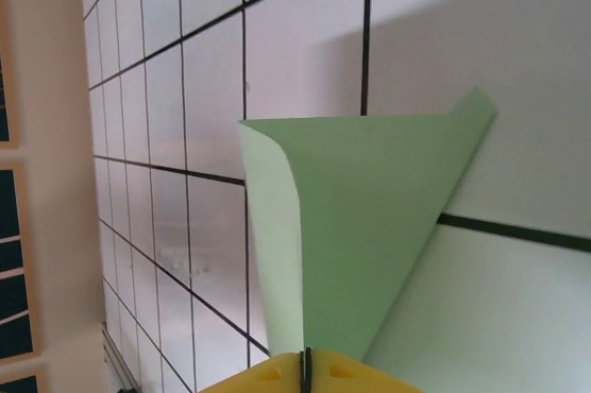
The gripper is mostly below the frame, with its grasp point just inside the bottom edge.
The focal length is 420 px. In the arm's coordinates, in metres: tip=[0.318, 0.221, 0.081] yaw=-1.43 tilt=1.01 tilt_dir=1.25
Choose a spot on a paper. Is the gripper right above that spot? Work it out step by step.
Paper: pixel (372, 228)
Going straight down, the gripper lands at: (486, 316)
Error right in the picture ≈ -0.015 m
Error up in the picture ≈ 0.029 m
Picture right, in the arm's axes = (cos(yaw), sin(yaw)) = (cos(-1.43), sin(-1.43)) = (0.140, -0.990)
Picture up, in the arm's axes = (-sin(yaw), cos(yaw)) = (0.990, 0.140)
Move = error right * picture right + error up * picture up = -0.015 * (0.140, -0.990) + 0.029 * (0.990, 0.140) = (0.027, 0.019) m
Target = tip + move = (0.318, 0.221) + (0.027, 0.019) = (0.345, 0.240) m
Length of the move = sqrt(0.027^2 + 0.019^2) = 0.033 m
Lined up (within 0.02 m)? 0.033 >= 0.02, so no
